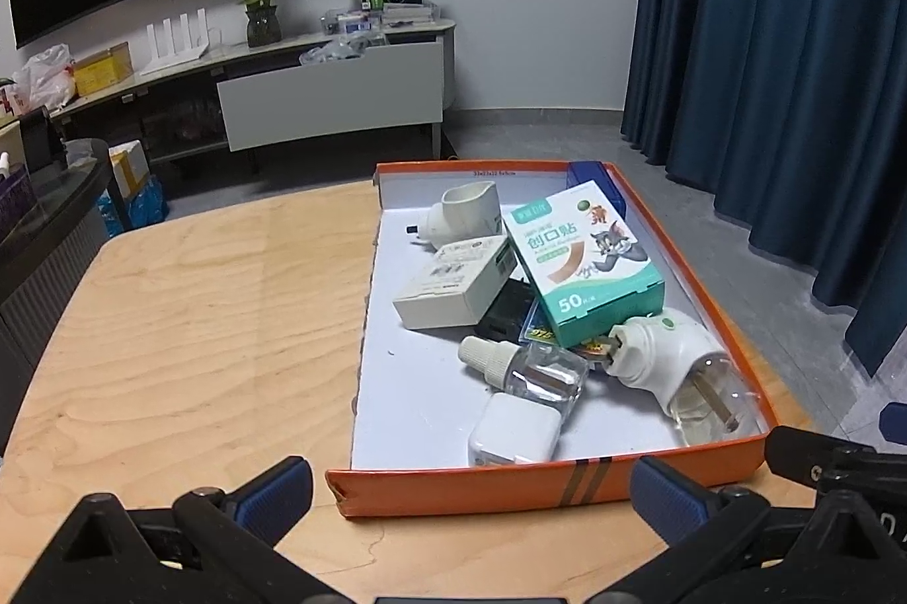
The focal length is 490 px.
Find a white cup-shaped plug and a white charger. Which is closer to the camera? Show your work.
White cup-shaped plug: at (461, 215), depth ≈ 35.1 cm
White charger: at (515, 439), depth ≈ 23.6 cm
Compare the depths: 23.6 < 35.1
Closer: white charger
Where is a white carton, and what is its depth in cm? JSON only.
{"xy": [454, 283], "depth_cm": 30.3}
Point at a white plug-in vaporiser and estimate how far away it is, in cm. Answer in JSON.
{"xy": [666, 360], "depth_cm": 25.2}
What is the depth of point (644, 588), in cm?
6.4
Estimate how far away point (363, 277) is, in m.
0.380
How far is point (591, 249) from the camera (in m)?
0.284
